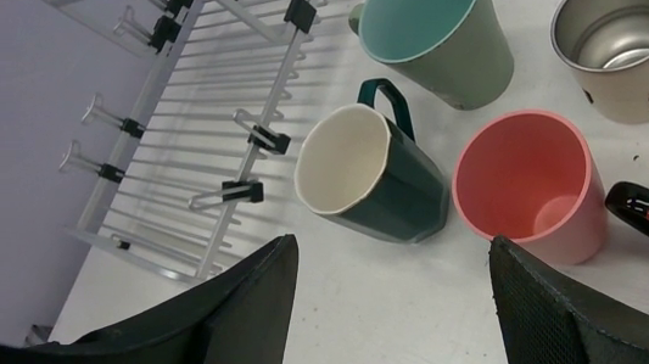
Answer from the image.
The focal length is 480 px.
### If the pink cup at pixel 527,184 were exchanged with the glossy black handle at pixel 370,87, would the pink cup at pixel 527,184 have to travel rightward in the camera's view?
no

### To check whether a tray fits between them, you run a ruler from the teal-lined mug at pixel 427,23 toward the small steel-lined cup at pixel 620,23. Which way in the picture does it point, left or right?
right

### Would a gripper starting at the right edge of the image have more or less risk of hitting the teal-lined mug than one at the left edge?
more

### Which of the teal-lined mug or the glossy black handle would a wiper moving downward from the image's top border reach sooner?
the teal-lined mug

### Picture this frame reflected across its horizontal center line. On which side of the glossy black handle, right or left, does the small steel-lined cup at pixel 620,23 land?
right

